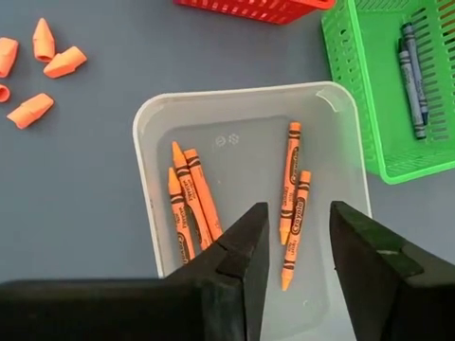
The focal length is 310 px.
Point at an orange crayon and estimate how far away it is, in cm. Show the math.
Pixel: (305, 174)
Opposite edges: (284, 290), (307, 170)
Size in the image = sqrt((307 - 284)^2 + (290 - 170)^2) = 122 px
Real size: about 9.3 cm
Distance = focal length * real size / size in the image = 310 * 9.3 / 122 = 23.6 cm
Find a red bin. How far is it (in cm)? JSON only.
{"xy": [281, 14], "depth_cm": 21.5}
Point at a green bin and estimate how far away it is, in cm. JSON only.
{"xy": [453, 146], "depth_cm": 25.8}
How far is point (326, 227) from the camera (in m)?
0.242
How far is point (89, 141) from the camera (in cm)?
19.9
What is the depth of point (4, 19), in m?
0.187
